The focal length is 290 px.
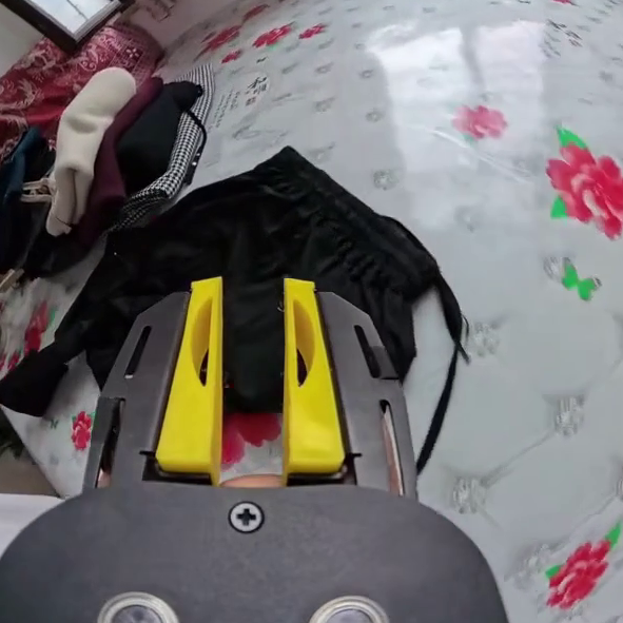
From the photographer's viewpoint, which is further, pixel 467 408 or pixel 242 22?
pixel 242 22

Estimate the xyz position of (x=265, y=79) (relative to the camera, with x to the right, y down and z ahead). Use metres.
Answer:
(-0.074, -0.507, 0.521)

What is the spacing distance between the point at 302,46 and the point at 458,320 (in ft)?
2.224

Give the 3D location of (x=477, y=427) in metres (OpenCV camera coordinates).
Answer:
(0.141, 0.095, 0.222)

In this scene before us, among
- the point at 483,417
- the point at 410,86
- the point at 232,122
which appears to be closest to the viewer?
the point at 483,417

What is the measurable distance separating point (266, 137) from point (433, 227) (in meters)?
0.323

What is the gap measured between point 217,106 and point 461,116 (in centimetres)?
52.4

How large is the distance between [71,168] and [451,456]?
610 millimetres

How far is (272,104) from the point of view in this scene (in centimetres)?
47.0

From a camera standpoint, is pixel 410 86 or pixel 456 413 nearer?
pixel 456 413

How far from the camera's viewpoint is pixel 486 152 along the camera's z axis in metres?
0.291

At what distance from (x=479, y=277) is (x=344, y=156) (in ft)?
0.753

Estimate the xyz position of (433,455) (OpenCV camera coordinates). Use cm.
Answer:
(10.6, 11.8, 22.6)

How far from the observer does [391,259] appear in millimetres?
281

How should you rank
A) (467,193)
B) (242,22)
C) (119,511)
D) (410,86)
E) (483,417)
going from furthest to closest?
(242,22)
(410,86)
(467,193)
(483,417)
(119,511)

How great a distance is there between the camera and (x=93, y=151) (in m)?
0.350

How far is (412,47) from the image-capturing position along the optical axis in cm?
39.0

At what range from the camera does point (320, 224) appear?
32.3 cm

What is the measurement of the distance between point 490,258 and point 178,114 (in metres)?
0.629

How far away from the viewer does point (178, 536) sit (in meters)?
0.040

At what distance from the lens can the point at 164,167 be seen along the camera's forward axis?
45.7 cm

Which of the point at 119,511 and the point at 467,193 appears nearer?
the point at 119,511

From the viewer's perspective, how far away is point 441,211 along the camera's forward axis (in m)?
0.292
